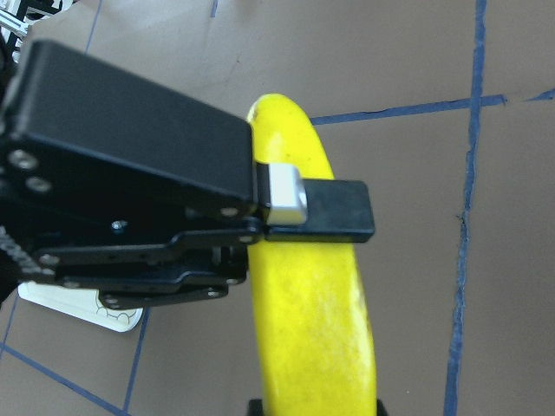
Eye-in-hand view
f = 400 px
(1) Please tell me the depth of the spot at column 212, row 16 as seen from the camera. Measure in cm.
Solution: 64.6 centimeters
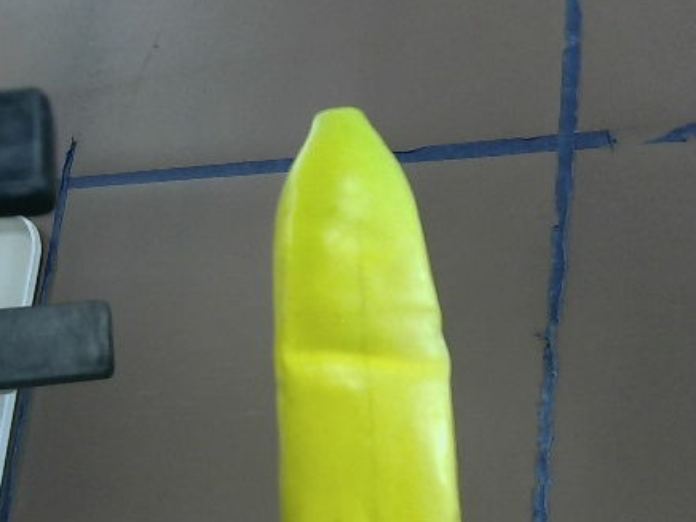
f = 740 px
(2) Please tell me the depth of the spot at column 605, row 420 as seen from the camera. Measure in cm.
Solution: 37.7 centimeters
